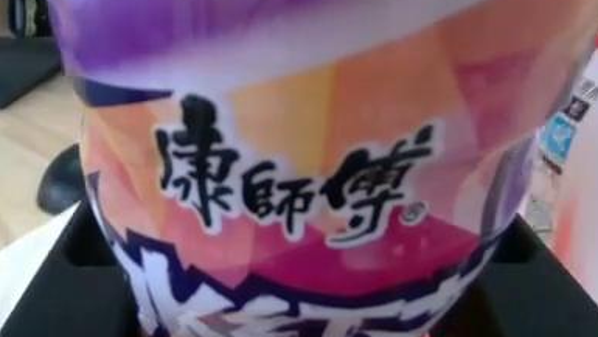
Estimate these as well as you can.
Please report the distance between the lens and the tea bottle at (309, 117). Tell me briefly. 5.2 cm or so.
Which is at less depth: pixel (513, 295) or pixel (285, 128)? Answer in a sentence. Pixel (285, 128) is closest.
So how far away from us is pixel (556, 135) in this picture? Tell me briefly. About 16.5 cm.
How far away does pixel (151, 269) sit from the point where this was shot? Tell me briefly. Maybe 6.8 cm.
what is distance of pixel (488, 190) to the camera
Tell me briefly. 6.6 cm, roughly.
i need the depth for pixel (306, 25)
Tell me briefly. Estimated at 4.7 cm.
